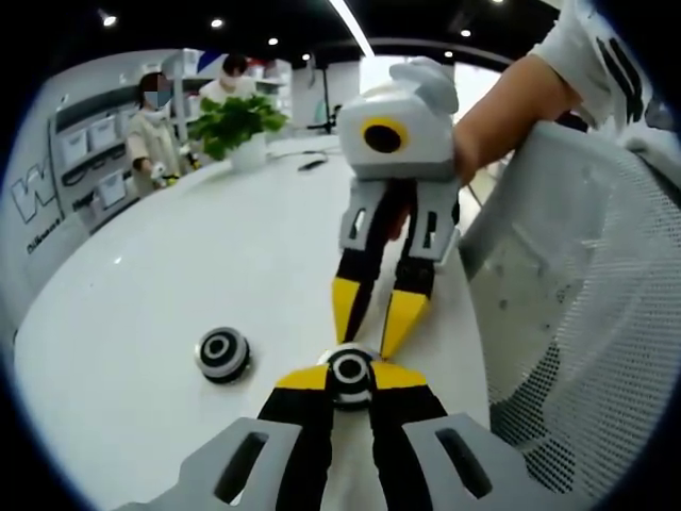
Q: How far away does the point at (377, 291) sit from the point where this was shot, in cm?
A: 20.0 cm
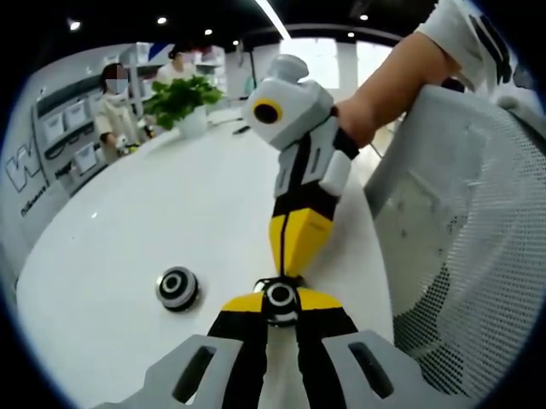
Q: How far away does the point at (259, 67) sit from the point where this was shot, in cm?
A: 375.9 cm
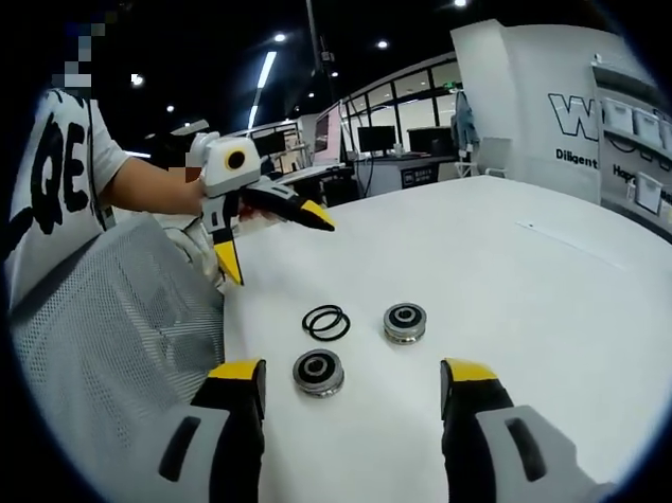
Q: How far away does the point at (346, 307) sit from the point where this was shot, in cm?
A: 25.7 cm
